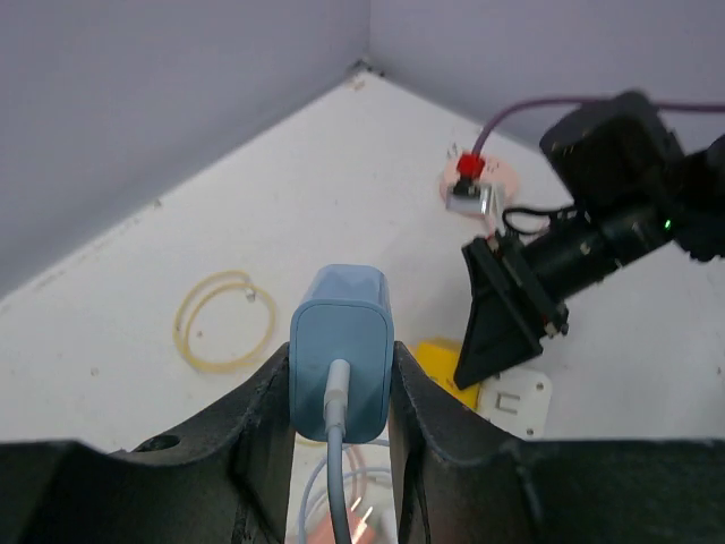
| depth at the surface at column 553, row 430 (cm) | 42.9 |
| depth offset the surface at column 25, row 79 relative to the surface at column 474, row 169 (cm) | 7.0 |
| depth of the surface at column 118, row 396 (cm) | 43.5 |
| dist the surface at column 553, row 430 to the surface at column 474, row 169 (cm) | 26.4 |
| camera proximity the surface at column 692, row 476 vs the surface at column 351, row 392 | surface at column 692, row 476 |
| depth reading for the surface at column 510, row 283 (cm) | 33.0 |
